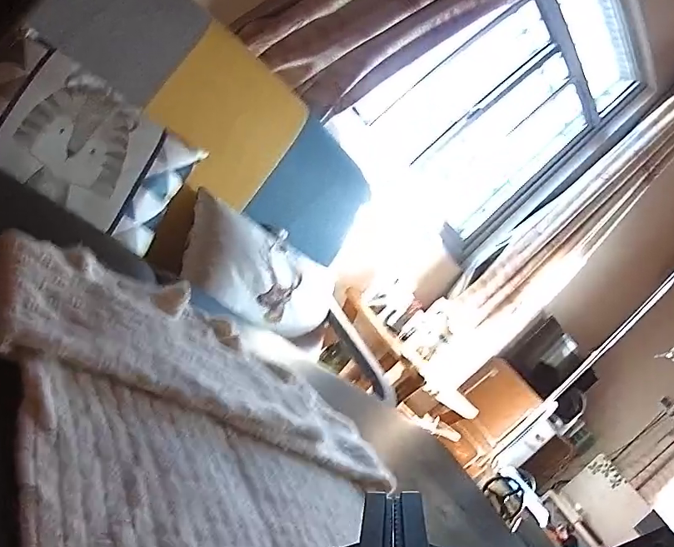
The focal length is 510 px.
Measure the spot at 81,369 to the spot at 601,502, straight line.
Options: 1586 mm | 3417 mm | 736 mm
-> 3417 mm
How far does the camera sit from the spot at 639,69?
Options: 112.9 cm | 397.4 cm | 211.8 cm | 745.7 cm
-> 211.8 cm
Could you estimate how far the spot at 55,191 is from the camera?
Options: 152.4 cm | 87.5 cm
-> 87.5 cm
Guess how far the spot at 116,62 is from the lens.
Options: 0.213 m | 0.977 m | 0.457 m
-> 0.977 m
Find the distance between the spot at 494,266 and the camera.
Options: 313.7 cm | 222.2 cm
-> 222.2 cm
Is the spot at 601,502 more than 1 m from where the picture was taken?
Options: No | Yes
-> Yes
